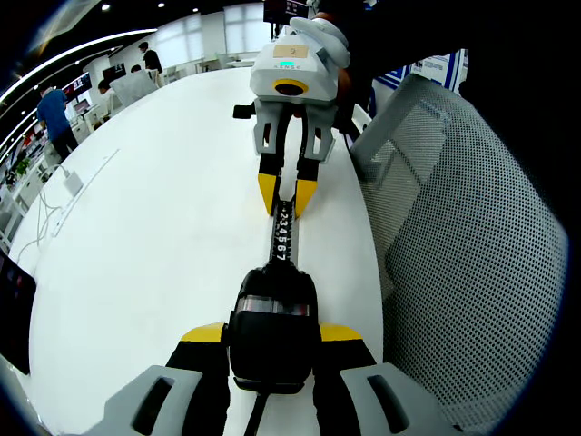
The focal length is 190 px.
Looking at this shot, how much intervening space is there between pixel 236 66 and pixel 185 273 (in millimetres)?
3032

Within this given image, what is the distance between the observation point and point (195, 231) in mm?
212

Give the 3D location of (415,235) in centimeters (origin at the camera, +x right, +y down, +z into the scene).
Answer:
(15.2, 0.6, 17.7)

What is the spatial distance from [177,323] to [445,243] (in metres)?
0.27

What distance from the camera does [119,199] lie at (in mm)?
247

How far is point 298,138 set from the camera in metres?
0.34

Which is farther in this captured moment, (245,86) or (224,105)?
(245,86)

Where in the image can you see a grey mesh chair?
[472, 228]

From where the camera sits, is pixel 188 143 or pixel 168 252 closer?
pixel 168 252

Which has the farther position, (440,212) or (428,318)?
(440,212)

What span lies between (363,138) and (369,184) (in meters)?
0.10

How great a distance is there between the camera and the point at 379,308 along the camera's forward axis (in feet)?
0.53

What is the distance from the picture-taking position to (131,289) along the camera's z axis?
0.537ft

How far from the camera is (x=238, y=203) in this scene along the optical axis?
237mm

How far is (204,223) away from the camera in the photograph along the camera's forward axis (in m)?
0.22

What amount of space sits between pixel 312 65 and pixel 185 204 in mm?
219

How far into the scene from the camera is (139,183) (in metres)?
0.27

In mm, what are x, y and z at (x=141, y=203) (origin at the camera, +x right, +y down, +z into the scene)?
(-211, -41, 240)
